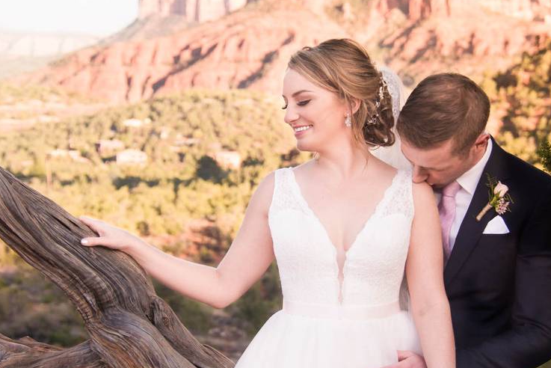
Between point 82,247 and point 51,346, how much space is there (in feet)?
1.57

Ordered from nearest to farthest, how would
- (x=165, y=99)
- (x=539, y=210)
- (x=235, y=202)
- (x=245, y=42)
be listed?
1. (x=539, y=210)
2. (x=235, y=202)
3. (x=165, y=99)
4. (x=245, y=42)

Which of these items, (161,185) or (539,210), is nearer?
(539,210)

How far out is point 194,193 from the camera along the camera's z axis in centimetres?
2917

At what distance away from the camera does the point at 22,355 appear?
2342 millimetres

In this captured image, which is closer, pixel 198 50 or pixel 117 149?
pixel 117 149

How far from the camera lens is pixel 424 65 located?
129 ft

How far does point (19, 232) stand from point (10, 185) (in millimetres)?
144

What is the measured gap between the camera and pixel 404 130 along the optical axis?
73.5 inches

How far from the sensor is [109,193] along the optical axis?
28427 mm

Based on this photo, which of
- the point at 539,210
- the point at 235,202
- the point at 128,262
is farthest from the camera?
the point at 235,202

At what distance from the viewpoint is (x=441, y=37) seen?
43.8 m

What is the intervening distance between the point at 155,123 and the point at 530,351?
3418cm

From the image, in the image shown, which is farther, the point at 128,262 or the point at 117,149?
the point at 117,149

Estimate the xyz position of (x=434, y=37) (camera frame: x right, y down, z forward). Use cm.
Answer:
(1021, -942, 4465)

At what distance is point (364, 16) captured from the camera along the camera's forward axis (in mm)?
49517

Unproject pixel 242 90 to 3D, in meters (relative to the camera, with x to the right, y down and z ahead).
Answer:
(-1.88, -5.37, 39.99)

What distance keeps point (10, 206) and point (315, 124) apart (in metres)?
0.93

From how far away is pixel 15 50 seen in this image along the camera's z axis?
2683 inches

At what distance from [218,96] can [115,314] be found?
36.3 m

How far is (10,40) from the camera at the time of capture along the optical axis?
2681 inches

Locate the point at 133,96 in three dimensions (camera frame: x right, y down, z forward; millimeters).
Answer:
(-9884, -6059, 48660)

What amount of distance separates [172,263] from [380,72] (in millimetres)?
846
